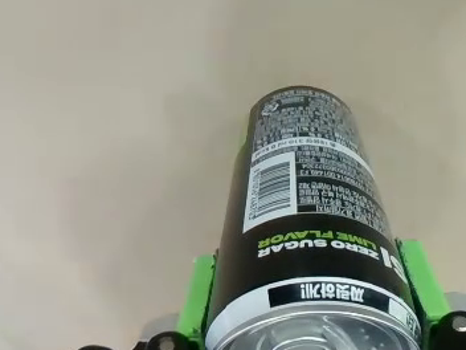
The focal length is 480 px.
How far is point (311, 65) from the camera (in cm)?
24.3
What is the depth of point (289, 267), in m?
0.111
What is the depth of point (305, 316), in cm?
10.1
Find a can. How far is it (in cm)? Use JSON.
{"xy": [311, 338], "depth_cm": 10.6}
